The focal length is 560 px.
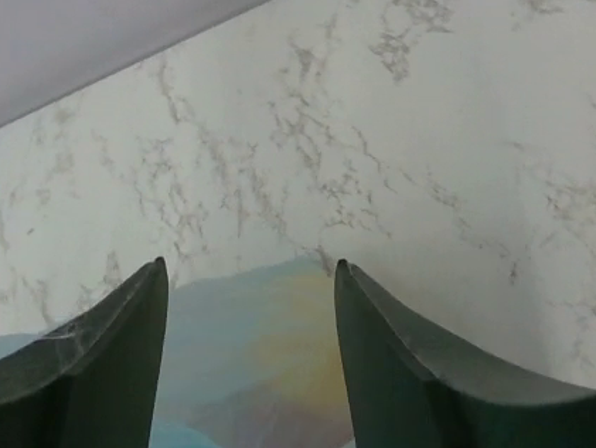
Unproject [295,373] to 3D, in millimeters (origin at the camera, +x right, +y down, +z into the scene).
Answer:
(-3, 107, 404)

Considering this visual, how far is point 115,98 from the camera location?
23.93 inches

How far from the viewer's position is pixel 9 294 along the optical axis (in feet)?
1.979

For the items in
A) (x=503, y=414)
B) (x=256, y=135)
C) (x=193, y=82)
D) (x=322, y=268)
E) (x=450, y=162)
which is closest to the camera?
(x=503, y=414)

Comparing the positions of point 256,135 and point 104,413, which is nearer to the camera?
point 104,413

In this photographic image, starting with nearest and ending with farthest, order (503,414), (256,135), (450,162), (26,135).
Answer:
(503,414) → (450,162) → (256,135) → (26,135)

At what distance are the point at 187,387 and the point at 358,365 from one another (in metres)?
0.351

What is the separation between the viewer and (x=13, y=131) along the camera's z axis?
0.703 metres

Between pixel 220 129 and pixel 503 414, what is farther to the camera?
pixel 220 129

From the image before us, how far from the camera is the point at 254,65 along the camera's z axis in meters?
0.513

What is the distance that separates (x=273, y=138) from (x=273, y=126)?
1.1 cm

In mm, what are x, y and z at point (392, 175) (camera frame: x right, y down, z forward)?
(69, -36, 409)

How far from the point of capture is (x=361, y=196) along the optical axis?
1.367 feet

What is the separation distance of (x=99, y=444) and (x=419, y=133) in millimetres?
358

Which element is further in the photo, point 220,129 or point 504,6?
point 220,129

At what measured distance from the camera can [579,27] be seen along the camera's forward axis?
37.2 centimetres

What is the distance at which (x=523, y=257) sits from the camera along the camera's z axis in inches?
13.72

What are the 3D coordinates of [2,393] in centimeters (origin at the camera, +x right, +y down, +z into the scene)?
(-3.7, 2.1, 6.7)

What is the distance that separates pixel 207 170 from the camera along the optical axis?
503mm

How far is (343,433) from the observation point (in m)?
0.373

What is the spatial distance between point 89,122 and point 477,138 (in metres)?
0.438

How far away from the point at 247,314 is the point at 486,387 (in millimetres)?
371

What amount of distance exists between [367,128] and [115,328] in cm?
35.7
